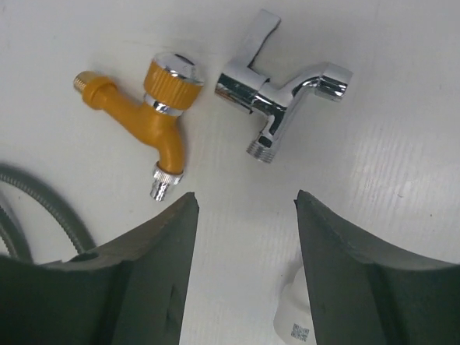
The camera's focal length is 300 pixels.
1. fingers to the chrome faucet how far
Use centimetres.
About 8.7 centimetres from the chrome faucet.
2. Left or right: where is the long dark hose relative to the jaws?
The answer is left.
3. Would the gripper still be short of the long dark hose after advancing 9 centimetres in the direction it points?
no
